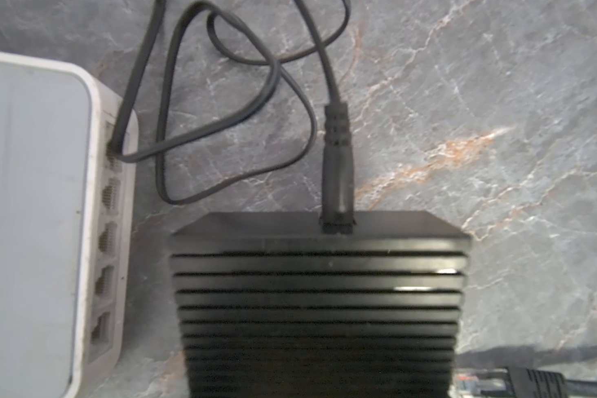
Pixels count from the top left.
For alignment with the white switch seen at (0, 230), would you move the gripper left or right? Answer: Going by the photo, left.
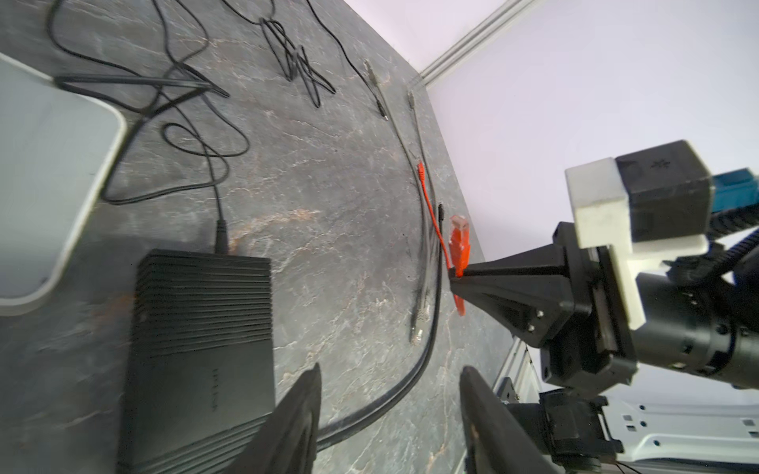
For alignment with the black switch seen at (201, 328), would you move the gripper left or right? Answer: Going by the photo, left.
